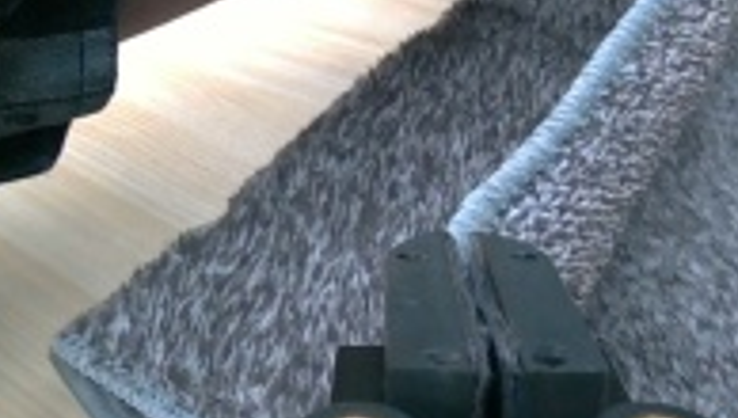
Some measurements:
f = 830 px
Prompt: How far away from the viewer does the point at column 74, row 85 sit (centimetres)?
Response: About 15.1cm.

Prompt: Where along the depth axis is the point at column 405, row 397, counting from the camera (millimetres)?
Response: The camera is 77mm from the point at column 405, row 397.

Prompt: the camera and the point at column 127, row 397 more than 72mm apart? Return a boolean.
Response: true

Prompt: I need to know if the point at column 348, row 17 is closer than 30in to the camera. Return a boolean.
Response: true

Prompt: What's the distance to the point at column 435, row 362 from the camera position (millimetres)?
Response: Approximately 77mm.

